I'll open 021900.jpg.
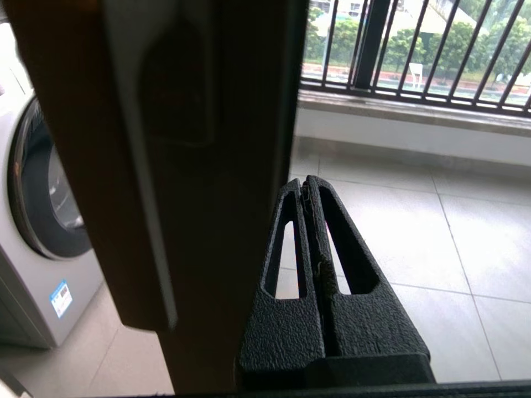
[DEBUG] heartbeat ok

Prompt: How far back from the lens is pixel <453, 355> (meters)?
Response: 1.15m

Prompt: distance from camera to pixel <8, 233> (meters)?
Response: 0.76m

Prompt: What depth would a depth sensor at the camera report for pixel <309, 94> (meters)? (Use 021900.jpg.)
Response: 1.90m

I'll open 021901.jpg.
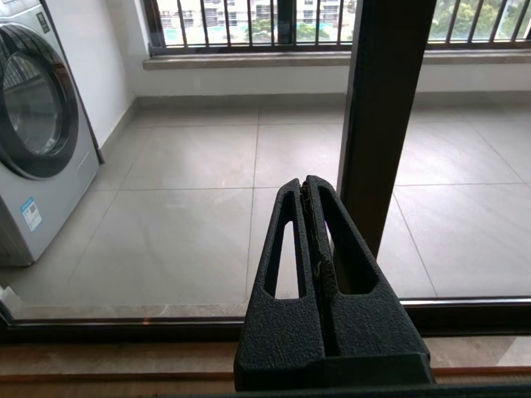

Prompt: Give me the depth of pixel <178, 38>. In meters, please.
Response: 2.21m

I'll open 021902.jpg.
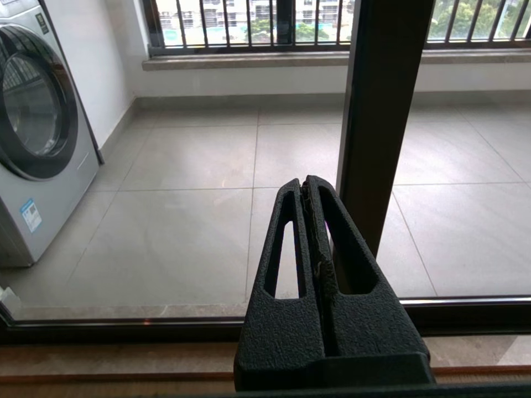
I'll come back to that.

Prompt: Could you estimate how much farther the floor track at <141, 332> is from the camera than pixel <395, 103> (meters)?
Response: 0.42m

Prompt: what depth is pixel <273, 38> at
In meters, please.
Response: 2.23m

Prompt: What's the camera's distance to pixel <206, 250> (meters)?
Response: 1.32m

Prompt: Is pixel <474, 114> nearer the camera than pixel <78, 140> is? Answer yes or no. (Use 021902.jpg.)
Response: no

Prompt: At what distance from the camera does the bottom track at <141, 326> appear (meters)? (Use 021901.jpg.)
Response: 0.97m

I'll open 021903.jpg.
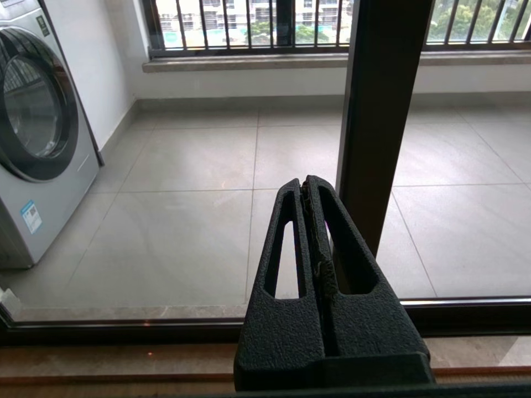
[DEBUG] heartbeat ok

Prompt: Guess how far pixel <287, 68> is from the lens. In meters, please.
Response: 2.13m

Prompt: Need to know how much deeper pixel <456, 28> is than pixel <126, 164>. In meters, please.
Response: 0.33m

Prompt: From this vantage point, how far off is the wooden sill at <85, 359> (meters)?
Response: 0.96m

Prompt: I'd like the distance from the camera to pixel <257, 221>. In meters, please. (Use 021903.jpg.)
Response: 1.43m

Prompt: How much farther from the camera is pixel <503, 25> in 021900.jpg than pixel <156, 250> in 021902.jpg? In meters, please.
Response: 0.28m

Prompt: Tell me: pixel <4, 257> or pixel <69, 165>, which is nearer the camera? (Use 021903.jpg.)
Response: pixel <4, 257>

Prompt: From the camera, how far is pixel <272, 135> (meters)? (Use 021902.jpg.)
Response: 1.91m

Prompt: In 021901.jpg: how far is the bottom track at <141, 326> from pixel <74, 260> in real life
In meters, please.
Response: 0.50m

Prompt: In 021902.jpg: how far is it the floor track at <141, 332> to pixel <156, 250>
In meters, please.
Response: 0.40m

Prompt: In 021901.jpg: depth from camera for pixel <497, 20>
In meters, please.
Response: 2.08m

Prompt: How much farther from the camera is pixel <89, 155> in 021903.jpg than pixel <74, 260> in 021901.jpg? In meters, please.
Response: 0.29m

